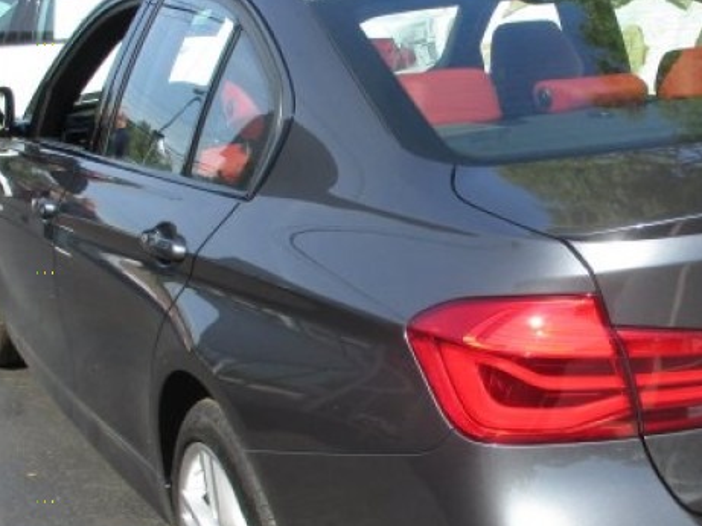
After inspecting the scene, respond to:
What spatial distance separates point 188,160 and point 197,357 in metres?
0.60

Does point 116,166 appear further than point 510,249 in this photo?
Yes

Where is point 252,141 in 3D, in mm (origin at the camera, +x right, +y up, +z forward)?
(-213, 265, 3267)

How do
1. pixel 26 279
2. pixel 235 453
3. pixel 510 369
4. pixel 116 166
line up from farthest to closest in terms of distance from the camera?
pixel 26 279
pixel 116 166
pixel 235 453
pixel 510 369

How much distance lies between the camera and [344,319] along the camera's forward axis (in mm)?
2642

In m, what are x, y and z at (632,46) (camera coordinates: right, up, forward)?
(0.67, 0.52, 3.49)

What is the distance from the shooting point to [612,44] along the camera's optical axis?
3.45 meters

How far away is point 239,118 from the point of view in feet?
11.0

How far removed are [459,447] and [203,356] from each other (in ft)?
3.01

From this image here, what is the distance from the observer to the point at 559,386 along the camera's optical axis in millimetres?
2323

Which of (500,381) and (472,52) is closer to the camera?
(500,381)

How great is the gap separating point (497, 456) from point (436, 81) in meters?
1.07

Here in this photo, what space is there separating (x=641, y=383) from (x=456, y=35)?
138 centimetres

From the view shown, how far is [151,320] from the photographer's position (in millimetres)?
3474

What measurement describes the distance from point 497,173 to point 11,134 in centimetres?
286

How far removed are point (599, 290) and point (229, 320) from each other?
3.23 ft

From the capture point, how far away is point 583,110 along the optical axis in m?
3.11

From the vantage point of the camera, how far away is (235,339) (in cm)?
302

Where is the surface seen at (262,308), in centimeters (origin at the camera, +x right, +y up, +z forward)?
(-17, -9, 293)

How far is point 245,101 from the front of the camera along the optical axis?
3368 millimetres

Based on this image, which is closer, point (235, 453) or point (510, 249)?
point (510, 249)

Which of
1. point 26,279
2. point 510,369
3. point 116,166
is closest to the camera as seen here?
point 510,369

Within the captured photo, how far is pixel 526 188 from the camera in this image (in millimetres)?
2608
